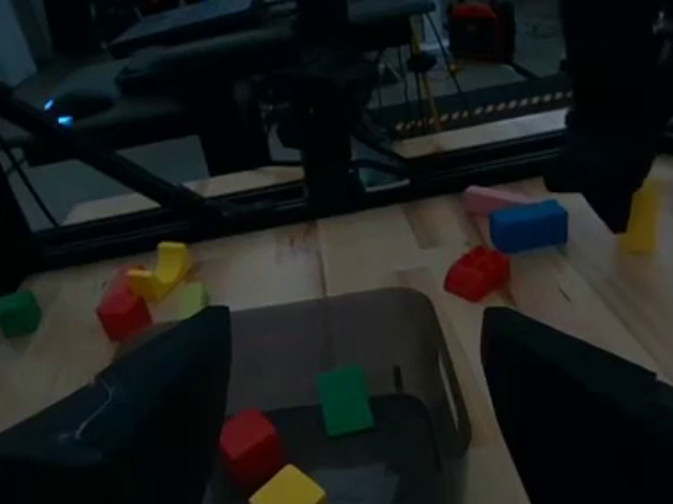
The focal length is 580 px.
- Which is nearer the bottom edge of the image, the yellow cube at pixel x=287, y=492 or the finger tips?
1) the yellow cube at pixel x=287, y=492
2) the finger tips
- 1
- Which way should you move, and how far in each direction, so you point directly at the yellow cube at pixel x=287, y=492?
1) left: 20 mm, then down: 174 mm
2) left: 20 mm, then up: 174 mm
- 1
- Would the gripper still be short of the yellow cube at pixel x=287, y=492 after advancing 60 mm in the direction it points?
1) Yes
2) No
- 1
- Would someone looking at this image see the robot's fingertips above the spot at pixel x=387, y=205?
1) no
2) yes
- 1
